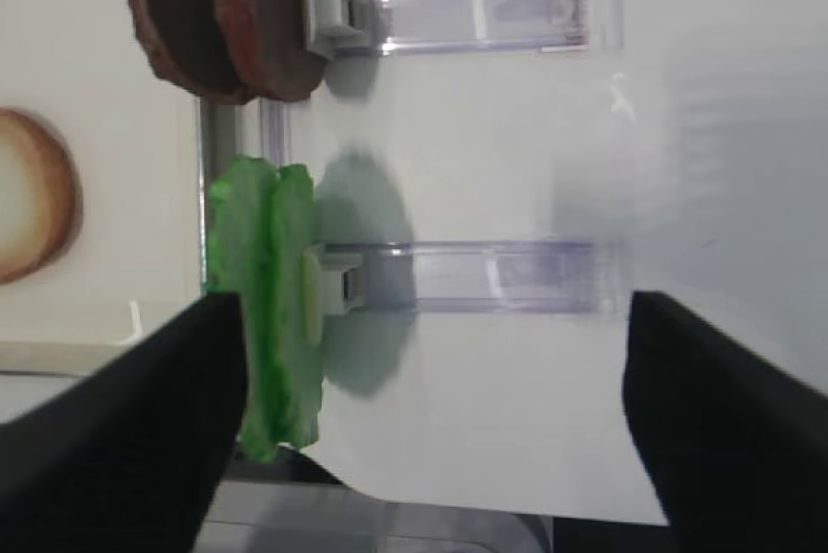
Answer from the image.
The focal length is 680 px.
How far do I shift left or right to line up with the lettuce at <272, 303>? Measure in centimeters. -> 5.8 centimetres to the left.
